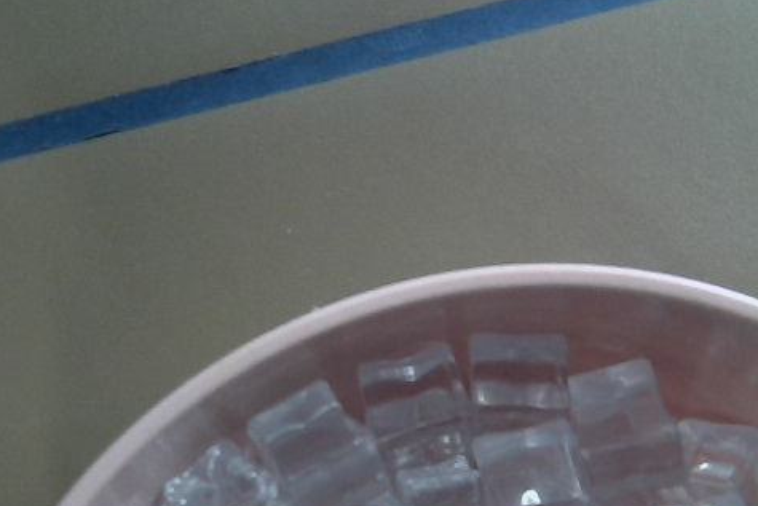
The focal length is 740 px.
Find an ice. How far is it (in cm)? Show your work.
Position in the image: (415, 399)
Opposite edges: (401, 357), (432, 463)
Size in pixels = √((432 - 401)² + (463 - 357)²) = 110 px
True size ≈ 2.5 cm
Depth = focal length × true size / size in pixels = 740 × 2.5 / 110 = 16.8 cm
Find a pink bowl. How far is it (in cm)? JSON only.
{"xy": [739, 359], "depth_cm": 14.2}
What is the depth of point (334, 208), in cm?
21.3
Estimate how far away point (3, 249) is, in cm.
21.0
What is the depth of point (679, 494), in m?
0.168
